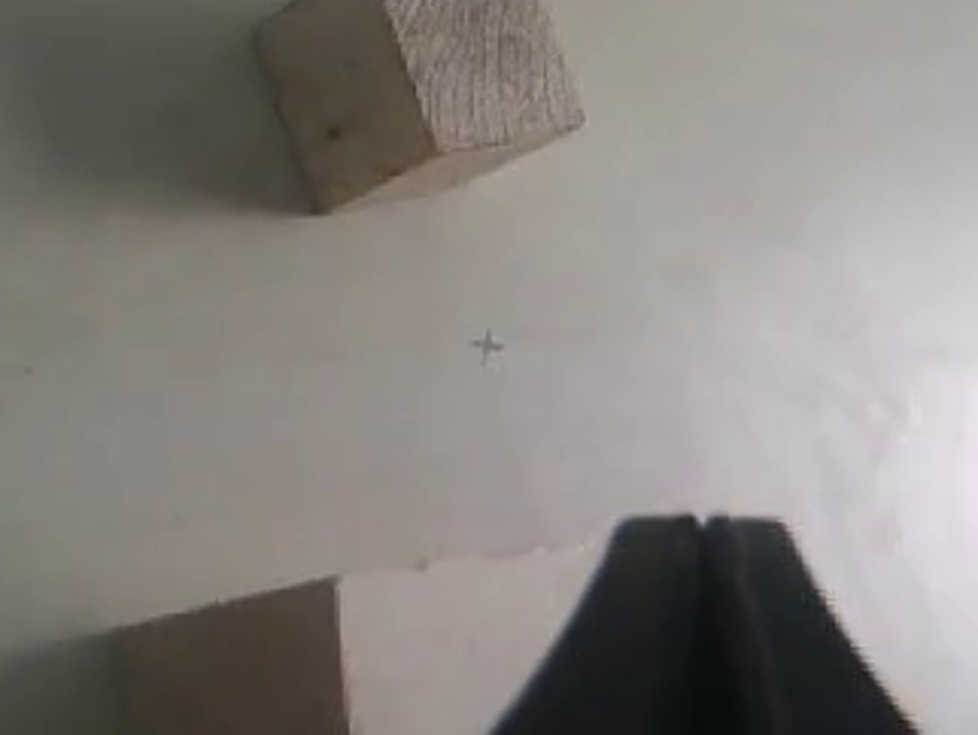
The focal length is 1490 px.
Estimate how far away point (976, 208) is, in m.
0.58
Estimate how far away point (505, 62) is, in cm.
34.9
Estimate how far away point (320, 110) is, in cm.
34.9
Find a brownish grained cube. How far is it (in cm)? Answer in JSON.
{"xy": [417, 71], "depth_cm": 33.0}
